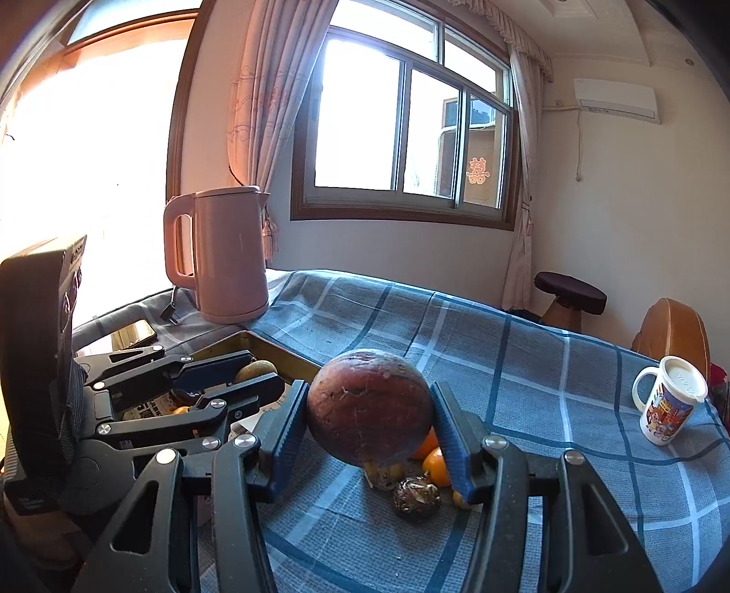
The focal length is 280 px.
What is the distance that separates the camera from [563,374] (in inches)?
12.90

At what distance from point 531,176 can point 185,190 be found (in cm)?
240.4

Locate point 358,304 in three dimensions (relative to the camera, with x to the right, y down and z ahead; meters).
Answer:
(-0.016, -0.017, 0.473)

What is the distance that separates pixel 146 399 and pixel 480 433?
176mm

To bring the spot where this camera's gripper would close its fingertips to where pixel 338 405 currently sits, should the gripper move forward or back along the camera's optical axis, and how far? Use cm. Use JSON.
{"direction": "back", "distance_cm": 3.7}

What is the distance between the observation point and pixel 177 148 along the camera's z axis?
0.766 meters

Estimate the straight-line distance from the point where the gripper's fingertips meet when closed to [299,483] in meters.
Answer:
0.138

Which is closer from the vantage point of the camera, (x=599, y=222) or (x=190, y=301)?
(x=190, y=301)

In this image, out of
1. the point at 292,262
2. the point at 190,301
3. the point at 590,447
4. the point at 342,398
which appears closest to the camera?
the point at 342,398

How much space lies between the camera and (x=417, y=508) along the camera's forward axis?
16.7 cm

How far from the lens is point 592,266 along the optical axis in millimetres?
1751

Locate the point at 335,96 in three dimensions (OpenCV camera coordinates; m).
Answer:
(-0.161, -1.086, 1.076)

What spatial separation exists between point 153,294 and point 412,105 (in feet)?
5.361

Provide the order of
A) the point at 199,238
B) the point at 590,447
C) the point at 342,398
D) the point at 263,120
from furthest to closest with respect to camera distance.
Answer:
the point at 263,120 > the point at 199,238 > the point at 590,447 > the point at 342,398

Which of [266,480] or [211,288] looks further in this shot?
[211,288]

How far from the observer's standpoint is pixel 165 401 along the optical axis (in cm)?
24.3

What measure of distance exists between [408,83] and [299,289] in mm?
1488

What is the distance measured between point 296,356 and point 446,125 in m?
1.871

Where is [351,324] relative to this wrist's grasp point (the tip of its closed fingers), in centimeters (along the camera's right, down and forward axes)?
(-2.7, -2.0, 31.8)

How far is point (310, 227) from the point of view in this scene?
1.219 meters

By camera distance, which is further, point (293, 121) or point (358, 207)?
point (358, 207)

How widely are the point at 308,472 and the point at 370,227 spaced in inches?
51.75

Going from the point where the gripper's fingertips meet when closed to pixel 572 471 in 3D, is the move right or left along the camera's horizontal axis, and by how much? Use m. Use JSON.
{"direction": "right", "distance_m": 0.057}

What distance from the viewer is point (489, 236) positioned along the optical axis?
1.956 meters

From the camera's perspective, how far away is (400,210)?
1444 mm

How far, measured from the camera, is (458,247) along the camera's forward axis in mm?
1806

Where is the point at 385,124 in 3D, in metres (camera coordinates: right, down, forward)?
(0.098, -1.048, 1.291)
